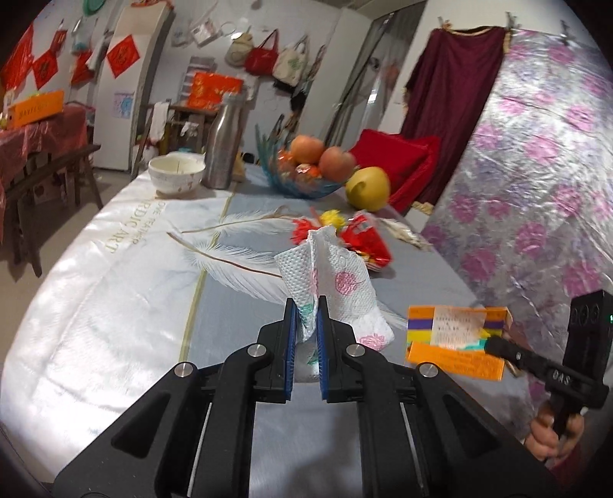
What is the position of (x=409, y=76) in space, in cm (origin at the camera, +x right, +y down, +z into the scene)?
(55.3, -91.4, 94.9)

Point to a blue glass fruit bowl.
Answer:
[302, 184]

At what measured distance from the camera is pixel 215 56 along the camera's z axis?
5.334 feet

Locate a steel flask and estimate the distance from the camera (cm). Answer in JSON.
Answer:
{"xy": [224, 141], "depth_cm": 43.5}

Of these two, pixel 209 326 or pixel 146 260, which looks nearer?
pixel 209 326

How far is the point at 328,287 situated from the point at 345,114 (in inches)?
96.79

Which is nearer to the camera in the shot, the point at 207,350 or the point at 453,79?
the point at 207,350

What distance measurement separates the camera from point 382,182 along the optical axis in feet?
2.013

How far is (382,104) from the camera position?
4.416 ft

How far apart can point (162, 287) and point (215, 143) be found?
13.08 inches

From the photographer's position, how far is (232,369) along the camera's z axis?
64 mm

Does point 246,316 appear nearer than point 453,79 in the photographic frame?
Yes

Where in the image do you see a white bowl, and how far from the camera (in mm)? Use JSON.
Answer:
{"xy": [176, 176], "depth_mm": 354}

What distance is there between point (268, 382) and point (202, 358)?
154 mm

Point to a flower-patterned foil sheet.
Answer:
[536,191]

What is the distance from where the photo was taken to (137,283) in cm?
21.4

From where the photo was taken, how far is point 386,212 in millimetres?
742

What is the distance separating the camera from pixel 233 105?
15.81 inches

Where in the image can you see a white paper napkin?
(337, 276)

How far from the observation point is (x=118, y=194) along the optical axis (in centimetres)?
33.3

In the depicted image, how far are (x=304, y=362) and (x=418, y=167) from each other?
1.022 m

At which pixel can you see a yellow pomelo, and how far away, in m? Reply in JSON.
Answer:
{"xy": [367, 188], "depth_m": 0.608}

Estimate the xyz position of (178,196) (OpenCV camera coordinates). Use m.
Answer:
(-0.244, -0.092, 0.393)
